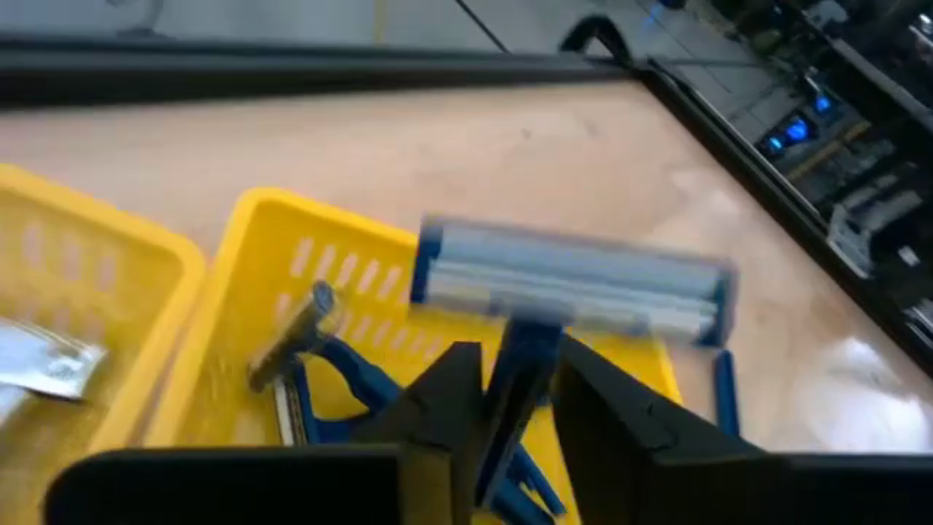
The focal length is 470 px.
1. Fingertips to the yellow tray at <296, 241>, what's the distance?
6.4 centimetres
